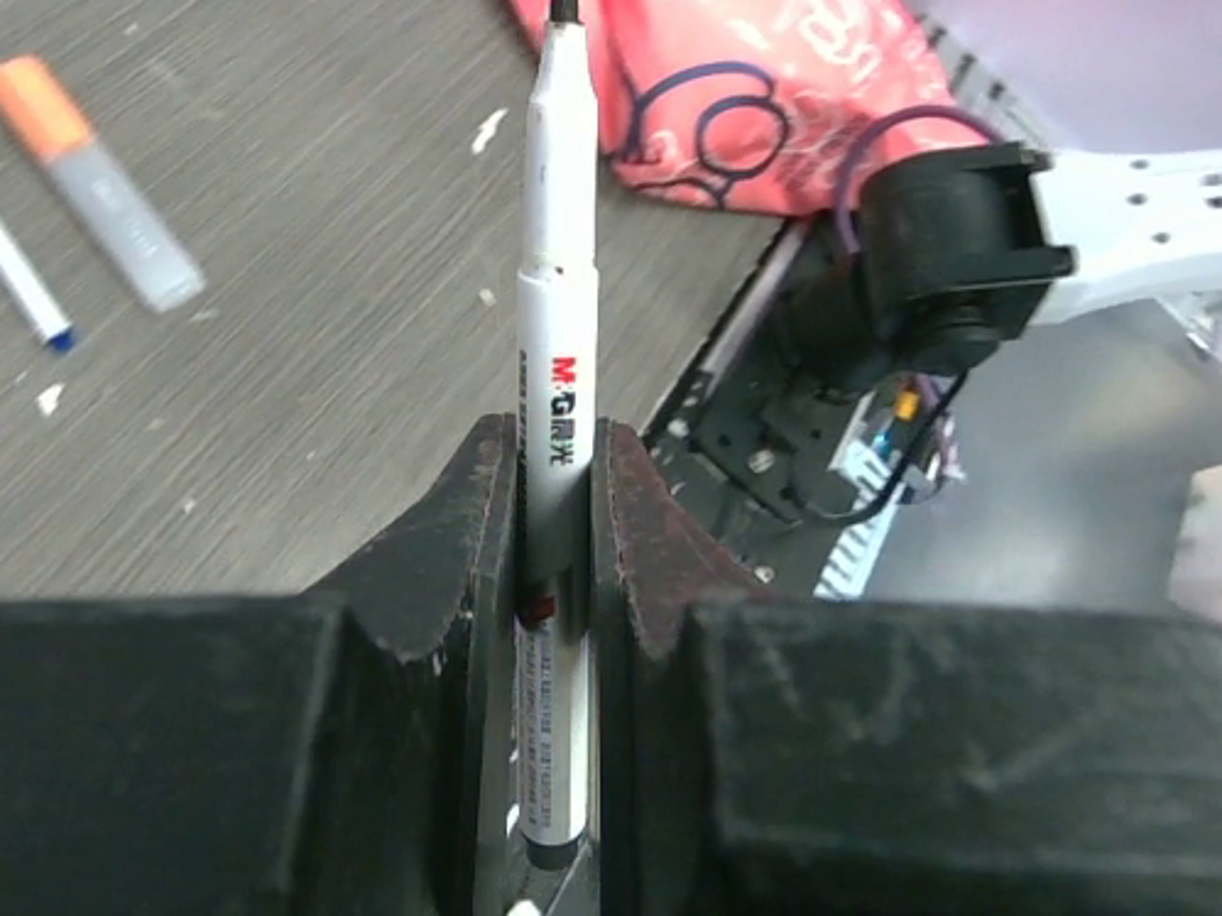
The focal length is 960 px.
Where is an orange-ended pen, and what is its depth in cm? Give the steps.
Location: (23, 89)
Opposite edges: (2, 63), (184, 300)
Apparent size = sqrt((184 - 2)**2 + (300 - 63)**2) = 299 px
Real size ~ 11.6 cm
Distance = focal length * real size / apparent size = 960 * 11.6 / 299 = 37.2 cm
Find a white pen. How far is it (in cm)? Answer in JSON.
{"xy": [554, 297], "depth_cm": 11.4}
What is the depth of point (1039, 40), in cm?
65.5
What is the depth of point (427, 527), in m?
0.099
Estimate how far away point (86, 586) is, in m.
0.331
